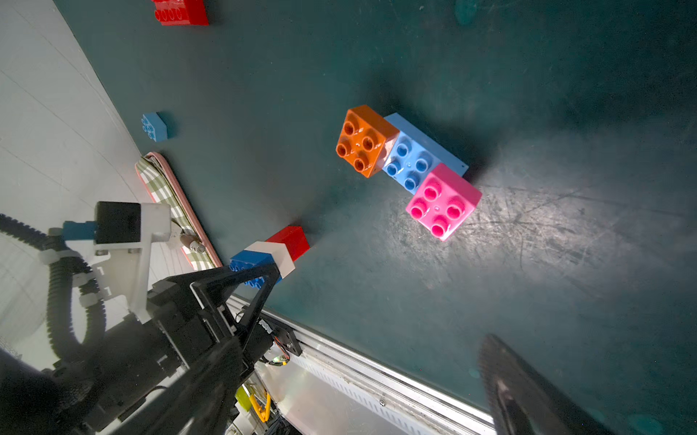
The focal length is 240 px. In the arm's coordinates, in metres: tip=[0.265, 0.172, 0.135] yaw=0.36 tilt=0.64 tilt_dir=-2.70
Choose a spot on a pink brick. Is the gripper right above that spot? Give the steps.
Pink brick: at (443, 201)
Spot straight below the gripper: (434, 242)
Gap right in the image ≈ 0.000 m
Gap up in the image ≈ 0.027 m
Image right, in the arm's axes = (cos(yaw), sin(yaw)) = (cos(0.36), sin(0.36)) = (0.936, 0.352)
Image up, in the arm's axes = (-sin(yaw), cos(yaw)) = (-0.352, 0.936)
Move = gap right × image right + gap up × image up = 0.000 × (0.936, 0.352) + 0.027 × (-0.352, 0.936) = (-0.010, 0.025) m
Goal = tip + move = (0.265, 0.172) + (-0.010, 0.025) = (0.255, 0.197) m
Distance to move = √((-0.010)² + 0.025²) = 0.027 m
Lined up (within 0.02 m)? 0.027 ≥ 0.02, so no
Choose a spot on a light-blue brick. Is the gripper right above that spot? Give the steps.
Light-blue brick: at (412, 158)
Spot straight below the gripper: (434, 242)
Gap right in the image ≈ -0.030 m
Gap up in the image ≈ 0.041 m
Image right, in the arm's axes = (cos(yaw), sin(yaw)) = (cos(0.36), sin(0.36)) = (0.936, 0.352)
Image up, in the arm's axes = (-sin(yaw), cos(yaw)) = (-0.352, 0.936)
Move = gap right × image right + gap up × image up = -0.030 × (0.936, 0.352) + 0.041 × (-0.352, 0.936) = (-0.043, 0.028) m
Goal = tip + move = (0.265, 0.172) + (-0.043, 0.028) = (0.222, 0.200) m
Distance to move = √((-0.043)² + 0.028²) = 0.051 m
Lined up (within 0.02 m)? 0.051 ≥ 0.02, so no
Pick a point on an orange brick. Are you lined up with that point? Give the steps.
Orange brick: at (364, 141)
Spot straight below the gripper: (434, 242)
Gap right in the image ≈ -0.054 m
Gap up in the image ≈ 0.052 m
Image right, in the arm's axes = (cos(yaw), sin(yaw)) = (cos(0.36), sin(0.36)) = (0.936, 0.352)
Image up, in the arm's axes = (-sin(yaw), cos(yaw)) = (-0.352, 0.936)
Move = gap right × image right + gap up × image up = -0.054 × (0.936, 0.352) + 0.052 × (-0.352, 0.936) = (-0.069, 0.030) m
Goal = tip + move = (0.265, 0.172) + (-0.069, 0.030) = (0.196, 0.202) m
Distance to move = √((-0.069)² + 0.030²) = 0.075 m
Lined up (within 0.02 m)? 0.075 ≥ 0.02, so no
